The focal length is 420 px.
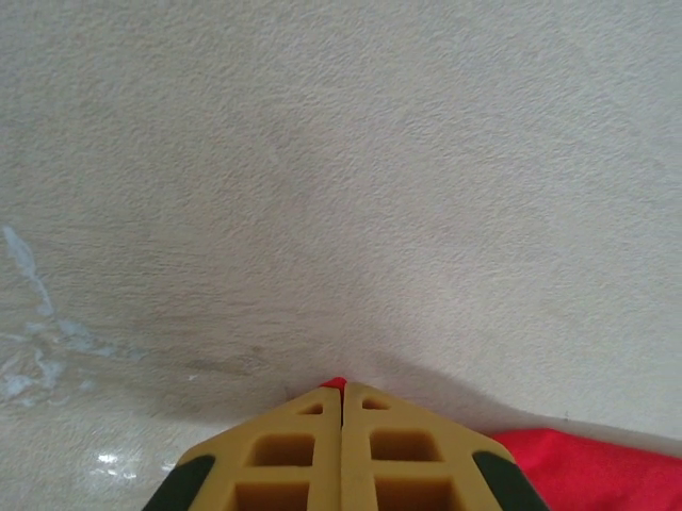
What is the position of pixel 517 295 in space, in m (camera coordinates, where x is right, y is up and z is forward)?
(0.046, -0.011, 0.105)

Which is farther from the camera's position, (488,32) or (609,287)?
(609,287)

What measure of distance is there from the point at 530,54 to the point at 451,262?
50mm

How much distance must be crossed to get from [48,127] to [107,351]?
45 millimetres

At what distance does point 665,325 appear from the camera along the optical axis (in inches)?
4.63

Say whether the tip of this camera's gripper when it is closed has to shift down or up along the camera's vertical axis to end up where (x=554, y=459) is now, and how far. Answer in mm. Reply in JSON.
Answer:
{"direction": "down", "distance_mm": 24}

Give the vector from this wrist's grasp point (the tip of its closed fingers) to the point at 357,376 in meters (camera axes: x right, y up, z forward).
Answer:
(0.004, 0.005, 0.006)

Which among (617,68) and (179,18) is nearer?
(179,18)

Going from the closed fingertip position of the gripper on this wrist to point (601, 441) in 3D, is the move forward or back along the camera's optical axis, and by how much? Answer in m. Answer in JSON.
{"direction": "forward", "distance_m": 0.027}

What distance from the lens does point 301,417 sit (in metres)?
0.076

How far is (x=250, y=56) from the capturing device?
81 millimetres

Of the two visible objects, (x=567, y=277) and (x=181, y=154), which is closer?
(x=181, y=154)

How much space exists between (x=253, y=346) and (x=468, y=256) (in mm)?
54

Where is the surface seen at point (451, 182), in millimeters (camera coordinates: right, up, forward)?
(26, 16, 95)

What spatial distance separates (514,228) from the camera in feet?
0.330

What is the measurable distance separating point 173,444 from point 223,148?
0.066 metres

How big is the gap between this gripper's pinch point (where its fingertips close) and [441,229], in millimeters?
46

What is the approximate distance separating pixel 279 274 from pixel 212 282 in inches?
0.56

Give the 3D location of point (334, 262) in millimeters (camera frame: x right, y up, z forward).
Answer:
(-1, -2, 92)

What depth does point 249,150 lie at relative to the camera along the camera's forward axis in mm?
84

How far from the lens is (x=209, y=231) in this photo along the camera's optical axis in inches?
3.36

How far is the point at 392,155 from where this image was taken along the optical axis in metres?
0.091

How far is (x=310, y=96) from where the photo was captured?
84 mm

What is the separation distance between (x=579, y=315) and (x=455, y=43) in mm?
76

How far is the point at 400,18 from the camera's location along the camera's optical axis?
8.5 cm
